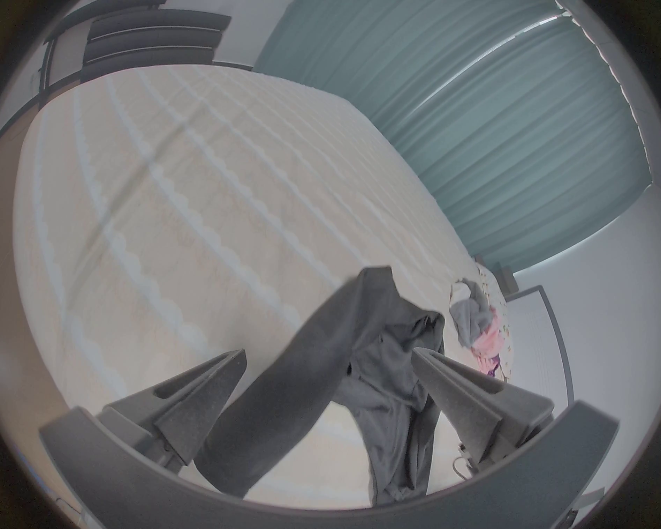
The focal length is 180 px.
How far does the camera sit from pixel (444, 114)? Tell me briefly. I'd say 928 mm.
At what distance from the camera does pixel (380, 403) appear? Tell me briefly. 194 mm or so.
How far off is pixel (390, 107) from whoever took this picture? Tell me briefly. Its depth is about 1066 mm.
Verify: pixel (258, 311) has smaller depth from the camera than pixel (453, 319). yes
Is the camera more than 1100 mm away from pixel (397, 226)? no
